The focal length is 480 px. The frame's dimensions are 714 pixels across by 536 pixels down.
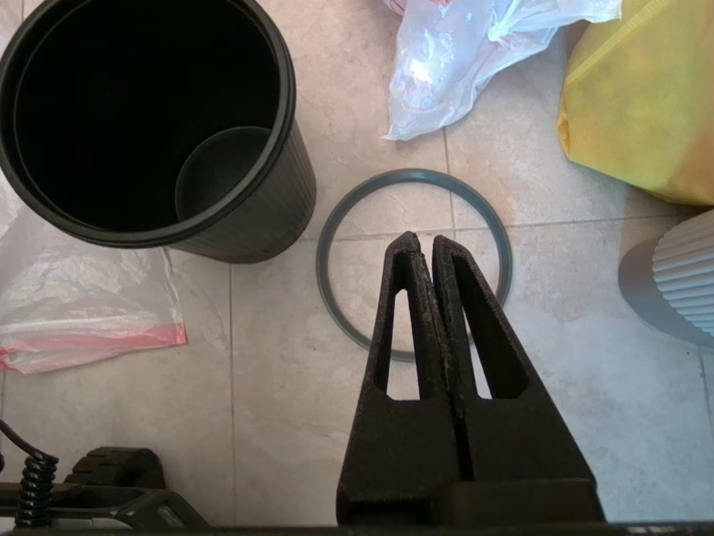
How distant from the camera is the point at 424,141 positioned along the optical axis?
25.65 inches

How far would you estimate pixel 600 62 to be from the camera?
525mm

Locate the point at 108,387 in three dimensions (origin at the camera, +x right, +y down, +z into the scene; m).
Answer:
(-0.327, 0.158, 0.649)

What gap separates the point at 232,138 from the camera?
0.68 m

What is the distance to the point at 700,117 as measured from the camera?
439 mm

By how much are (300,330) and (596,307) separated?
39.3 cm

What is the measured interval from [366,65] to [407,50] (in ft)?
0.33

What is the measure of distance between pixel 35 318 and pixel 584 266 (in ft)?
2.31

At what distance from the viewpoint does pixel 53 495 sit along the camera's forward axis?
16.31 inches

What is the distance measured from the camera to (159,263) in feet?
2.14

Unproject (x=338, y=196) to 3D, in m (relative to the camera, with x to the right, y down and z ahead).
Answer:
(-0.024, -0.099, 0.658)

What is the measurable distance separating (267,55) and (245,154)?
221 millimetres

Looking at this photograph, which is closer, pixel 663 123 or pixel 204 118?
pixel 663 123

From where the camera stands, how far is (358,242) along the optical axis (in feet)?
2.12

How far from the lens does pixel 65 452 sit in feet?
2.12

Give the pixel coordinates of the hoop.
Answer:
(412, 174)

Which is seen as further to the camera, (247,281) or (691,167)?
(247,281)
